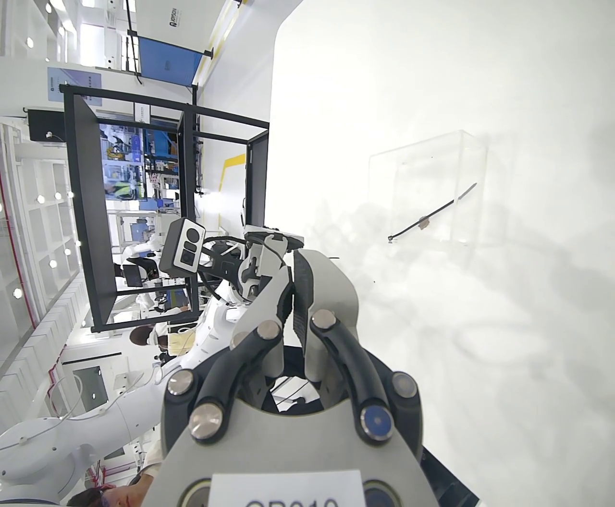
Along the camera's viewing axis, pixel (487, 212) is 19.0 cm out.
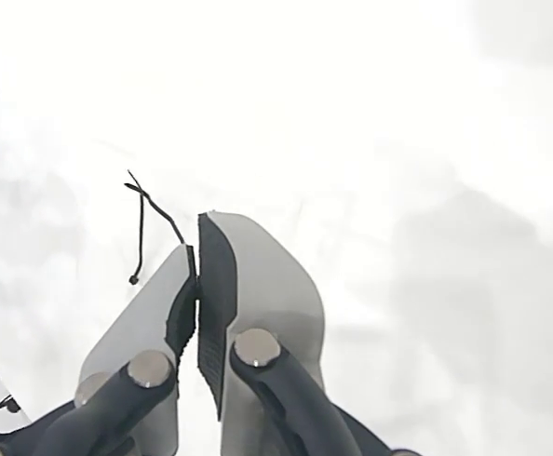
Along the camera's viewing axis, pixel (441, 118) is 16.3 cm out.
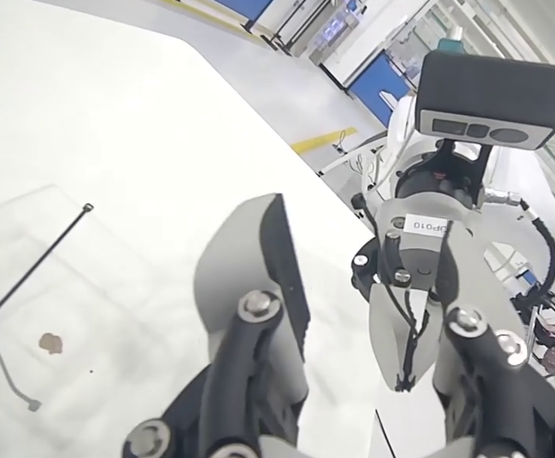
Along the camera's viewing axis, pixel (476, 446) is 5.6 cm out.
